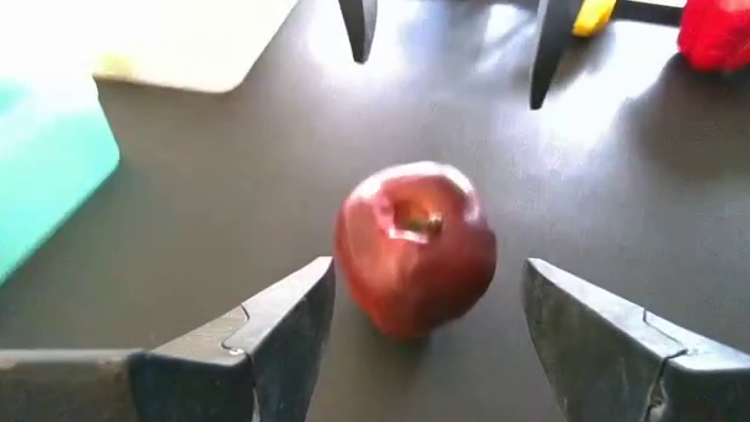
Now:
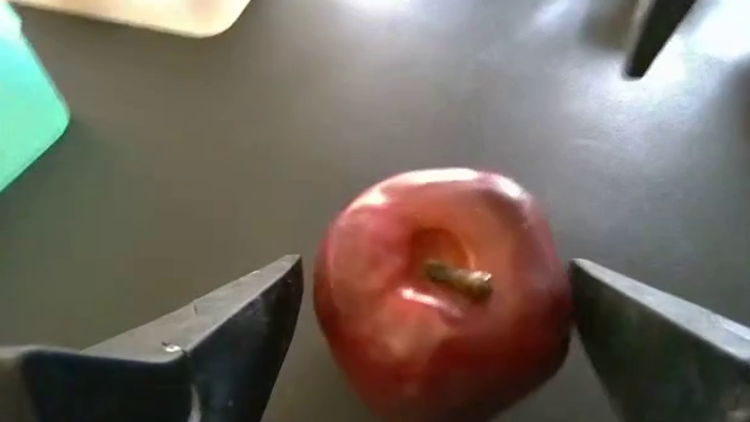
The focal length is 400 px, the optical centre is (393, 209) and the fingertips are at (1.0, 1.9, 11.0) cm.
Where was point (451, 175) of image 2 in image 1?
[416, 170]
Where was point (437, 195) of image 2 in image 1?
[407, 181]
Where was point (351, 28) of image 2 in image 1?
[332, 82]
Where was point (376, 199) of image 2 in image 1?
[370, 187]
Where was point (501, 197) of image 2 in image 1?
[448, 181]
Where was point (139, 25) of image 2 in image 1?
[168, 86]
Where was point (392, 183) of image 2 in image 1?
[379, 177]
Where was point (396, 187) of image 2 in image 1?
[382, 179]
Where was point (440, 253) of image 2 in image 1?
[411, 213]
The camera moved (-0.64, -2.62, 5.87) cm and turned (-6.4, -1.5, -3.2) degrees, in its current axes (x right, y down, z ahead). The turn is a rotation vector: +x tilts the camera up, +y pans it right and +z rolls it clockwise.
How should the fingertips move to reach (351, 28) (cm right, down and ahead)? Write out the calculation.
Match in image 1: (332, 82)
Lens distortion: small
Corrected for the turn = (332, 82) rotated by (6.4, 1.5, 3.2) degrees = (349, 28)
Parallax in x = 349 − 351 = -2 px, too small to triangulate
Depth by eye ≈ 23.9 cm
Right of the camera = (x − centre x) × depth / focal length = (351 − 393) × 23.9 / 400 = -2.5 cm
Down from the camera = (y − centre y) × depth / focal length = (28 − 209) × 23.9 / 400 = -10.8 cm
From the fingertips = (right, down, depth) − fingertips = (-2.5, -10.8, 23.9) − (1.0, 1.9, 11.0) = (-3.5, -12.7, 12.9) cm
Would the fingertips close on that exact spot? no
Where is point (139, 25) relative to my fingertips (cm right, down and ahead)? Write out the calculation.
Match in image 1: (168, 86)
Lens distortion: small
Corrected for the turn = (168, 86) rotated by (6.4, 1.5, 3.2) degrees = (181, 25)
Parallax in x = 181 − 139 = 42 px
Pixels from centre = 181 − 393 = -212 px
Depth = (focal length × move right − pixels from centre × move ahead) / parallax = (400 × (-0.64) − (-212) × 5.87) / 42 = (-256 − (-1244.44)) / 42 = 988.44 / 42 = 23.5 cm
Right of the camera ≈ -15.2 cm
Down from the camera ≈ -10.9 cm
From the fingertips = (right, down, depth) − fingertips = (-15.2, -10.9, 23.5) − (1.0, 1.9, 11.0) = (-16.2, -12.8, 12.5) cm
Would the fingertips close on that exact spot? no
